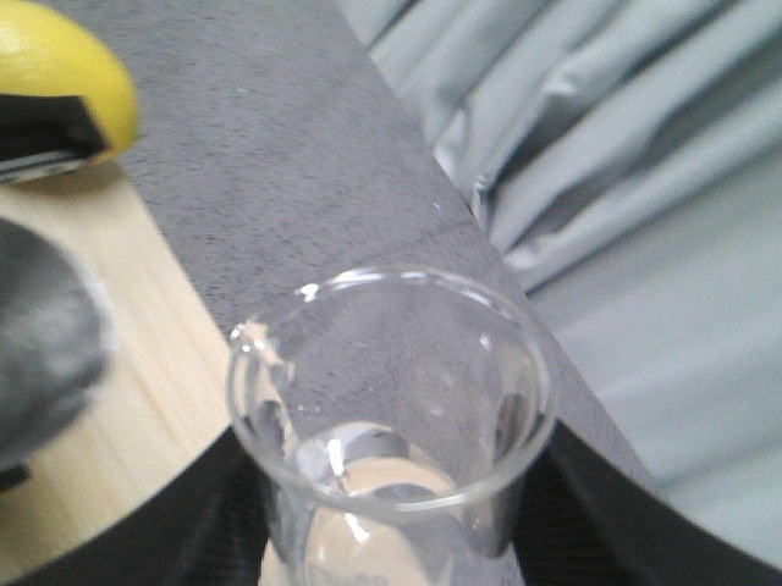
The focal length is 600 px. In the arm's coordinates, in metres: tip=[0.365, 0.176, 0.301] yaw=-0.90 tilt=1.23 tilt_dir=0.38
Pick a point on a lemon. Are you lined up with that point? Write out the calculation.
Lemon: at (50, 57)
Where the gripper would land if it went straight down: (399, 442)
Gap right in the image ≈ -0.101 m
Gap up in the image ≈ 0.168 m
Image right, in the arm's axes = (cos(yaw), sin(yaw)) = (cos(-0.90), sin(-0.90)) = (0.622, -0.783)
Image up, in the arm's axes = (-sin(yaw), cos(yaw)) = (0.783, 0.622)
Move = gap right × image right + gap up × image up = -0.101 × (0.622, -0.783) + 0.168 × (0.783, 0.622) = (0.069, 0.184) m
Target = tip + move = (0.365, 0.176) + (0.069, 0.184) = (0.434, 0.360) m
Length of the move = √(0.069² + 0.184²) = 0.197 m
Lined up (within 0.02 m)? 0.197 ≥ 0.02, so no
